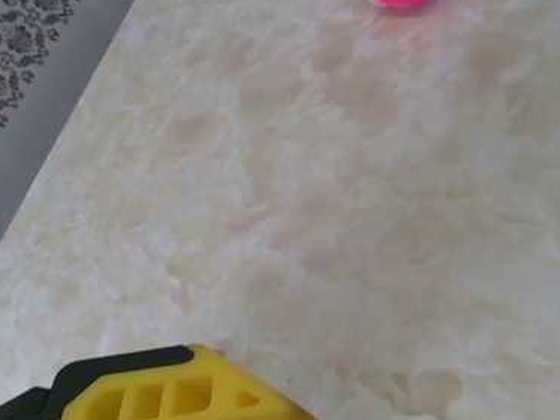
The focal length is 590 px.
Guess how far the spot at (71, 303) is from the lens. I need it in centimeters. 51.6
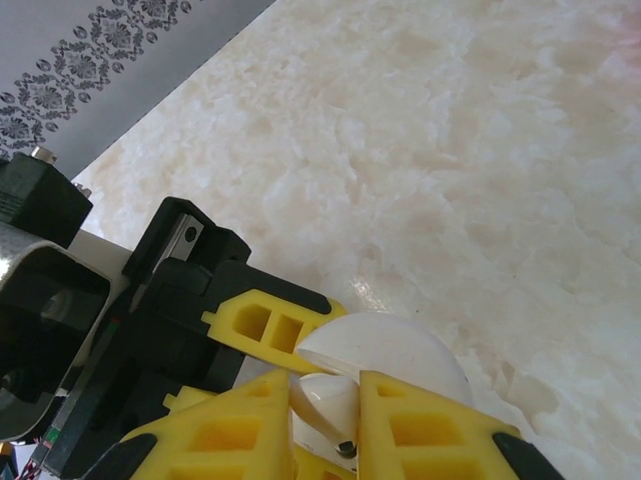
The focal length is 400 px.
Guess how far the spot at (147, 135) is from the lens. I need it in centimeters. 50.4
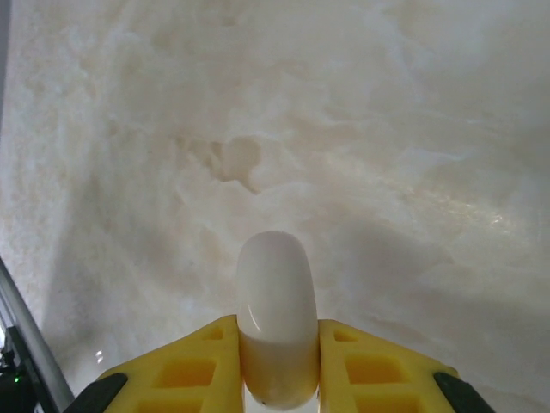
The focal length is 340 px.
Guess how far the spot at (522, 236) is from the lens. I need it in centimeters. 10.2
